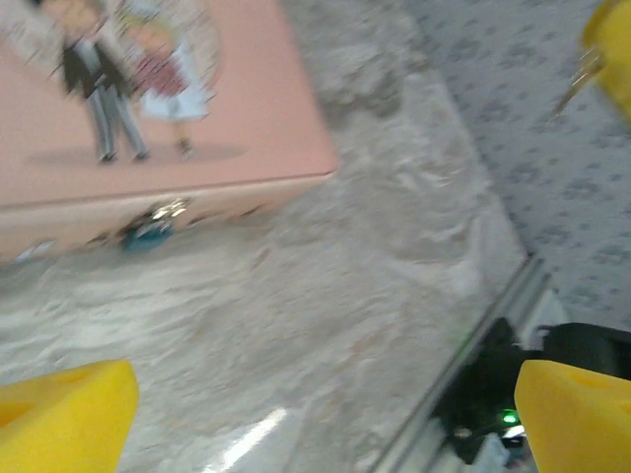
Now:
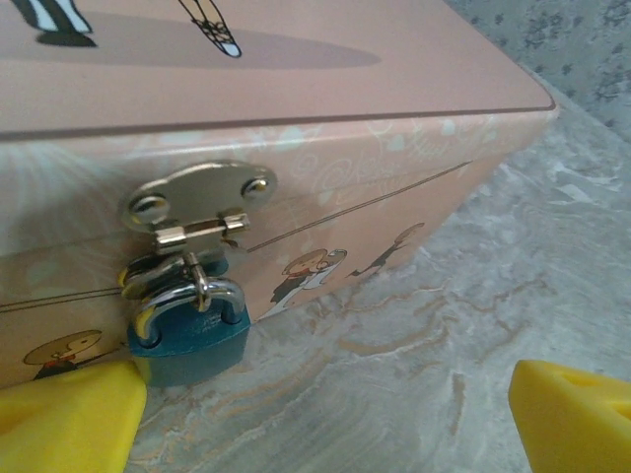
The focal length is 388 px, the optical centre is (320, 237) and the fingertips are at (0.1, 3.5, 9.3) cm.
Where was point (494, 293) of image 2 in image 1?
[310, 218]
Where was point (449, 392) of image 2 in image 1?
[259, 253]
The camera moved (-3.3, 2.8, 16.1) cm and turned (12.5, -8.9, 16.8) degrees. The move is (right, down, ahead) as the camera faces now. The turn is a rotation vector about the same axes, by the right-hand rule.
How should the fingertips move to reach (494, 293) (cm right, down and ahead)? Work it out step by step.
In image 1: (310, 218)
Lens distortion: small
Corrected for the turn = (310, 218) rotated by (-12.5, 8.9, -16.8) degrees = (378, 297)
Shift in x = 378 - 494 = -116 px
Pixels from centre = 378 - 320 = 58 px
Depth = (focal length * move right - pixels from centre * move ahead) / shift = (388 * (-3.3) - 58 * 16.1) / (-116) = (-1280.4 - 933.8) / (-116) = -2214.2 / (-116) = 19.1 cm
Right of the camera = (x - centre x) * depth / focal length = (494 - 320) * 19.1 / 388 = 8.6 cm
Down from the camera = (y - centre y) * depth / focal length = (293 - 237) * 19.1 / 388 = 2.8 cm
Offset = (right, down, depth) - fingertips = (8.6, 2.8, 19.1) - (0.1, 3.5, 9.3) = (8.5, -0.7, 9.8) cm
Between the fingers? no
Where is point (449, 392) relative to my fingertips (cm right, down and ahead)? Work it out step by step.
In image 1: (259, 253)
Lens distortion: small
Corrected for the turn = (259, 253) rotated by (-12.5, 8.9, -16.8) degrees = (338, 347)
Shift in x = 338 - 449 = -111 px
Pixels from centre = 338 - 320 = 18 px
Depth = (focal length * move right - pixels from centre * move ahead) / shift = (388 * (-3.3) - 18 * 16.1) / (-111) = (-1280.4 - 289.8) / (-111) = -1570.2 / (-111) = 14.1 cm
Right of the camera = (x - centre x) * depth / focal length = (449 - 320) * 14.1 / 388 = 4.7 cm
Down from the camera = (y - centre y) * depth / focal length = (392 - 237) * 14.1 / 388 = 5.6 cm
Offset = (right, down, depth) - fingertips = (4.7, 5.6, 14.1) - (0.1, 3.5, 9.3) = (4.6, 2.1, 4.8) cm
Between the fingers? no
